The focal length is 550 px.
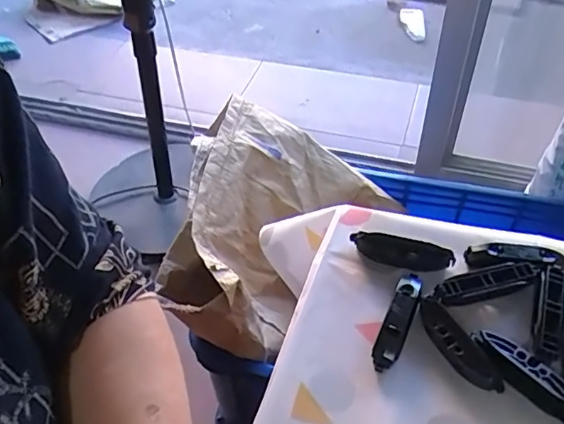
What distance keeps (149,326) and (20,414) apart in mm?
80

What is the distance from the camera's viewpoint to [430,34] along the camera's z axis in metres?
1.735

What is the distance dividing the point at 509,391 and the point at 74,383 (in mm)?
275

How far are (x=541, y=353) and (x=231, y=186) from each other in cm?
45.9

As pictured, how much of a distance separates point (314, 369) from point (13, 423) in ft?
0.648

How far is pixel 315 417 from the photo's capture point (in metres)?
0.364

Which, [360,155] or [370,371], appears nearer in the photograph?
[370,371]

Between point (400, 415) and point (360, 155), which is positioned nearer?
point (400, 415)

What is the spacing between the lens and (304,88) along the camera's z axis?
1574 mm

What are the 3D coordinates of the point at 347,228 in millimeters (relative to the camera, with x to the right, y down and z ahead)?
(56, 14, 469)

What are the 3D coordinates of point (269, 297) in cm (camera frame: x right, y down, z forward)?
(-1.9, 12.7, 81.5)

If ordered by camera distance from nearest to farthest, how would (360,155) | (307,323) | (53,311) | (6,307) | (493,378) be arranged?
1. (6,307)
2. (53,311)
3. (493,378)
4. (307,323)
5. (360,155)

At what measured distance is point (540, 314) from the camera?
39.5 cm

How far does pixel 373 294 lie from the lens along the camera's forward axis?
42.3cm

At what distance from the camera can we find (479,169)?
4.001ft

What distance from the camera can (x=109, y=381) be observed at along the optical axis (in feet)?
0.954

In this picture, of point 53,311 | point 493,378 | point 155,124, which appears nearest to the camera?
point 53,311

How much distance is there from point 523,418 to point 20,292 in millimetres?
312

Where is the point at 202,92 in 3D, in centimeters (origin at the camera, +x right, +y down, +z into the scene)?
(-25.7, -38.5, 176.3)

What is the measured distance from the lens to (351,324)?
0.408 metres

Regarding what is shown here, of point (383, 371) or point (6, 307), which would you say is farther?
point (383, 371)

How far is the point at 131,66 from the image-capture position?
5.861 feet

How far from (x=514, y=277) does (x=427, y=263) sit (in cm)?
6.3
